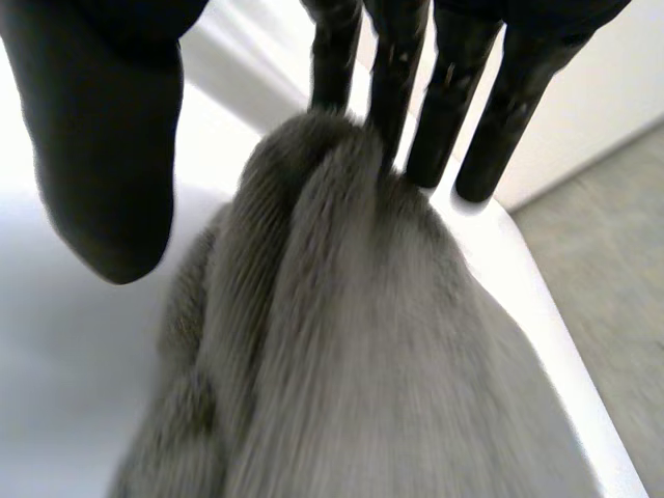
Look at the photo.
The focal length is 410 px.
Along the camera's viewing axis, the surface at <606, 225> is 69.5 cm out.
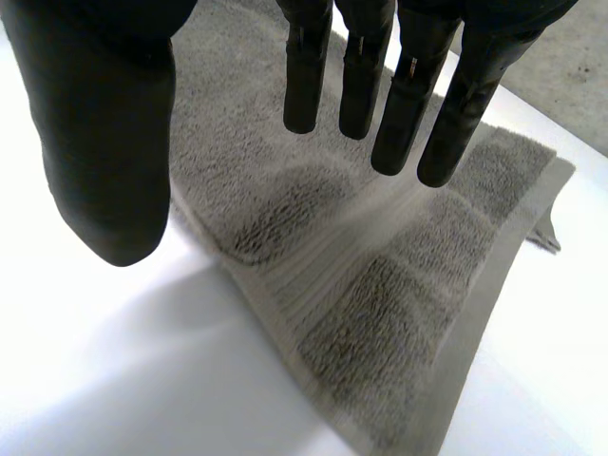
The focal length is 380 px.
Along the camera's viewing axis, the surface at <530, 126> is 54.9 cm out.
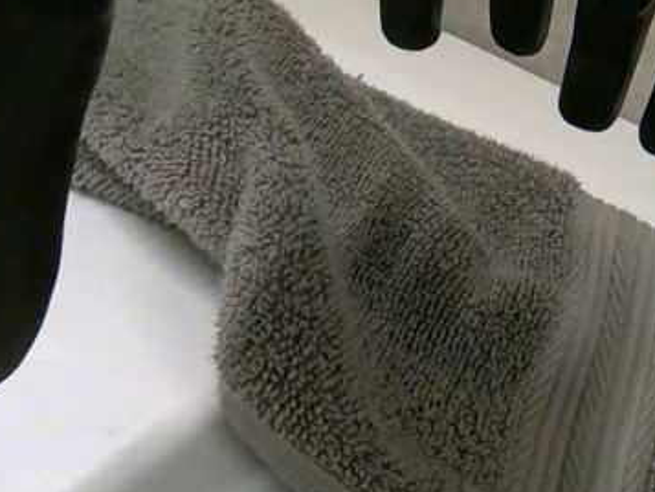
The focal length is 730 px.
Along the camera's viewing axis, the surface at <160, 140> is 21.4 cm out.
